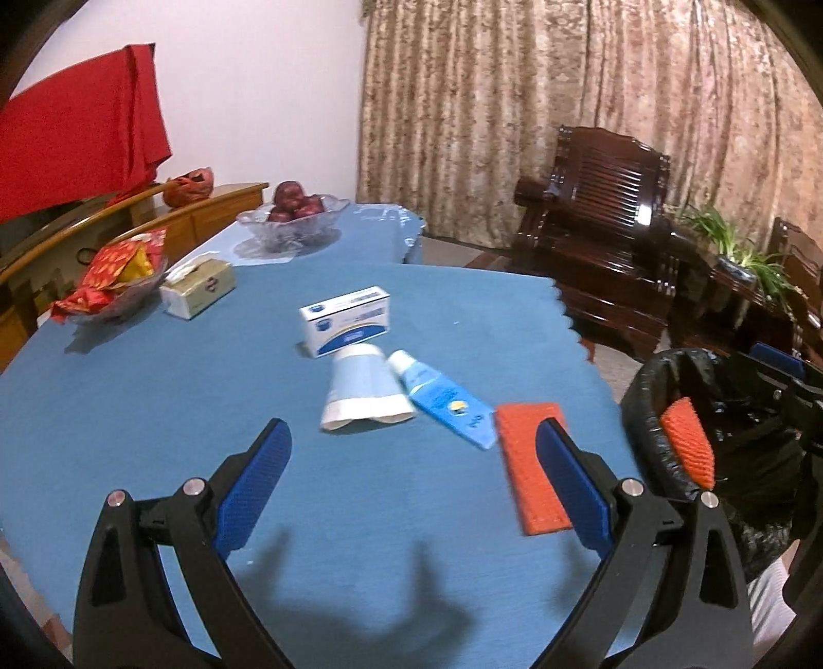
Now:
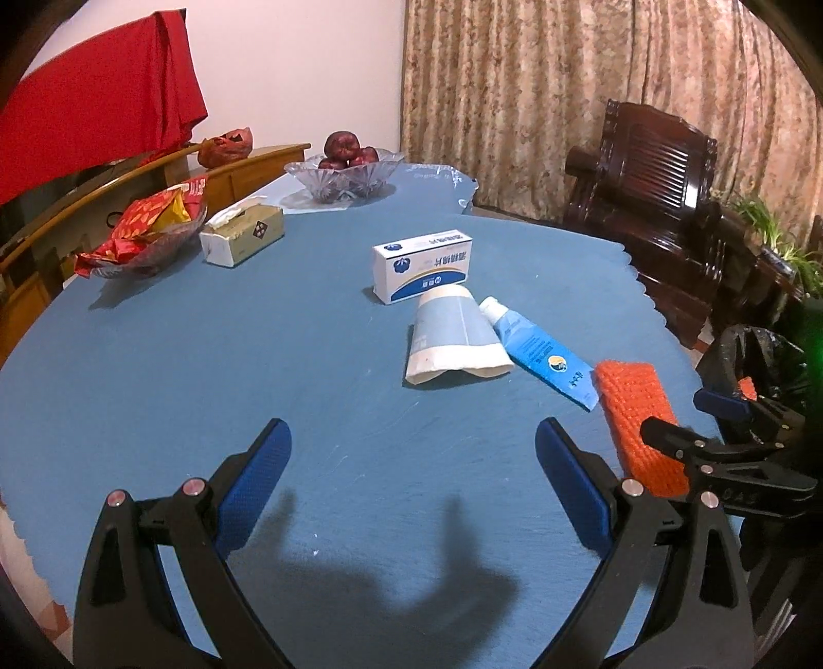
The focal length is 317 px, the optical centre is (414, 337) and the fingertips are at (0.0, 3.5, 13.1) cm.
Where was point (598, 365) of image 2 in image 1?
[498, 408]
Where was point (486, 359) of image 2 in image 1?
[389, 408]
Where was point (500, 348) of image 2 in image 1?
[402, 398]
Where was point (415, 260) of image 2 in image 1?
[336, 319]
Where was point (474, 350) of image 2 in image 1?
[378, 401]
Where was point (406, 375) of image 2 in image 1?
[321, 422]
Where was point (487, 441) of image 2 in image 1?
[390, 478]
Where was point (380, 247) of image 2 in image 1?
[305, 308]
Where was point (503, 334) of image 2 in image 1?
[408, 384]
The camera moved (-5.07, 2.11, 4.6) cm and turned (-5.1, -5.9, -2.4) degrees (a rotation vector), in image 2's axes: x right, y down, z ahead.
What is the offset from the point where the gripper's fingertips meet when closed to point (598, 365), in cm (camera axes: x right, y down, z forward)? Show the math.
In image 1: (498, 408)
Lens distortion: too large to triangulate
Estimated depth ≈ 24.0 cm
Right of the camera ≈ 15.9 cm
Down from the camera ≈ 2.4 cm
Offset = (right, down, depth) - fingertips = (15.9, 2.4, 24.0) - (0.0, 3.5, 13.1) = (15.9, -1.1, 10.9) cm
Between the fingers? no
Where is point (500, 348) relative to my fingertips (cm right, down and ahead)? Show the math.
In image 1: (402, 398)
Lens distortion: small
Without the rotation = (402, 398) rotated by (5.1, 5.9, 2.4) degrees = (433, 369)
Shift in x = 433 - 500 = -67 px
Pixels from centre = 433 - 414 = 19 px
Depth = (focal length · move right - pixels from centre · move ahead) / shift = (317 · (-5.07) - 19 · 4.6) / (-67) = (-1607.19 - 87.4) / (-67) = -1694.59 / (-67) = 25.3 cm
Right of the camera = (x - centre x) · depth / focal length = (500 - 414) · 25.3 / 317 = 6.9 cm
Down from the camera = (y - centre y) · depth / focal length = (348 - 337) · 25.3 / 317 = 0.9 cm
Offset = (right, down, depth) - fingertips = (6.9, 0.9, 25.3) - (0.0, 3.5, 13.1) = (6.9, -2.6, 12.2) cm
Between the fingers? no
